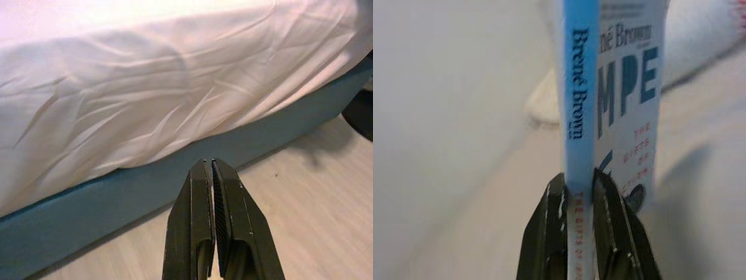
The paperback book near (581,111) has a depth from the camera of 0.083 m.
The depth of the surface at (489,164) exceeds that of the surface at (602,214) by 0.734 m.
Between the surface at (602,214) and the paperback book near (581,111), the distance is 0.036 m.
Seen from the camera, the surface at (692,24) lies at a depth of 0.345 m.
